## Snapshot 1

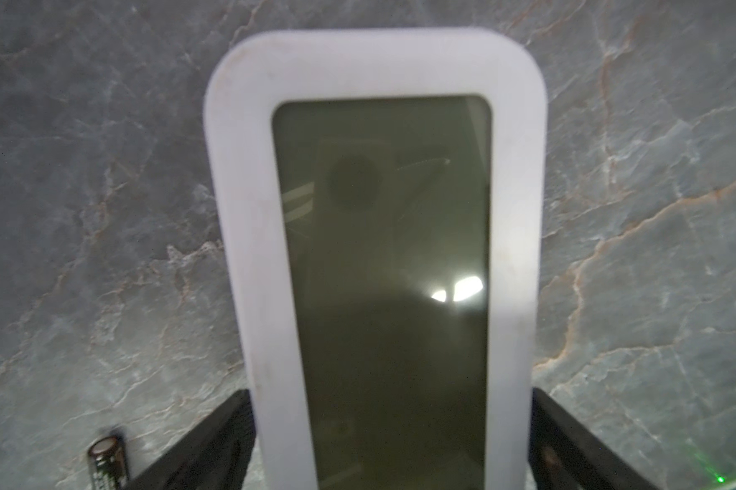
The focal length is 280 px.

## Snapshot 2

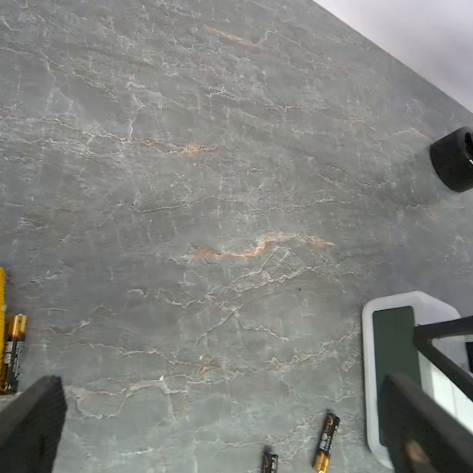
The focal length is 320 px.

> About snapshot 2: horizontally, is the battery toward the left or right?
left
